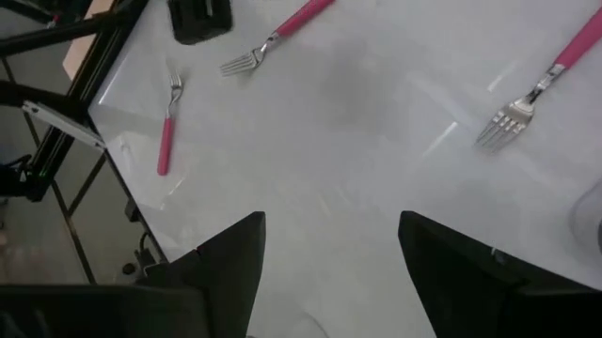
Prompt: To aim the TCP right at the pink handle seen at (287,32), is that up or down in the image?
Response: Shift up, then it points at the pink handle seen at (287,32).

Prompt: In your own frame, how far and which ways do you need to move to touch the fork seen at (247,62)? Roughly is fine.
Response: 9 cm left, 5 cm up and 37 cm forward to reach the fork seen at (247,62).

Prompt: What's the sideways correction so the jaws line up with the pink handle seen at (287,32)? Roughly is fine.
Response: Should be 3 cm left.

